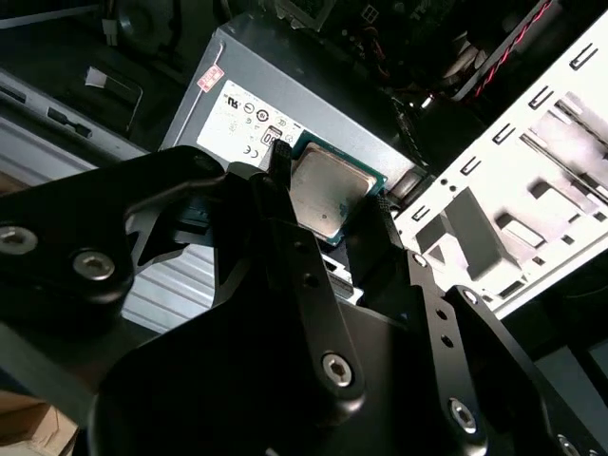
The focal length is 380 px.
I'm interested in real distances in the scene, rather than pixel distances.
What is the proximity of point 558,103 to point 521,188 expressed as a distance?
0.331ft

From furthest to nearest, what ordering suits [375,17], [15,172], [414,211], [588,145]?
[15,172]
[588,145]
[375,17]
[414,211]

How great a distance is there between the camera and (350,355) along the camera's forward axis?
6.8cm

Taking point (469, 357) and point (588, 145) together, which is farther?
point (588, 145)

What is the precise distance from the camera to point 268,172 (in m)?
0.127

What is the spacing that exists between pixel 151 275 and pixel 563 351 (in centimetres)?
189.7

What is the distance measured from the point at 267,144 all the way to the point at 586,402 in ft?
6.230

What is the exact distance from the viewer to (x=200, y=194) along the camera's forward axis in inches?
4.02

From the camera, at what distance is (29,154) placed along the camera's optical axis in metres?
0.407

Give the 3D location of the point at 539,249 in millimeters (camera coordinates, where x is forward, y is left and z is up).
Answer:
(436, -276, -27)

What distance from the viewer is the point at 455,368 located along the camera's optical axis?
81 millimetres

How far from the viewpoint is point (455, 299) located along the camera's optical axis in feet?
0.384

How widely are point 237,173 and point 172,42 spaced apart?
267 millimetres

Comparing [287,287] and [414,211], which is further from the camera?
[414,211]

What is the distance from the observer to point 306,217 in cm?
15.2

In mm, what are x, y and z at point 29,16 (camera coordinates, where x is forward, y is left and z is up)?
(234, 171, 132)

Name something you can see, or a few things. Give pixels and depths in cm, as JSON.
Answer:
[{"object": "cpu", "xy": [328, 195], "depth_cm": 14.7}]

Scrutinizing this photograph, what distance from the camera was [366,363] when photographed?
0.078 m
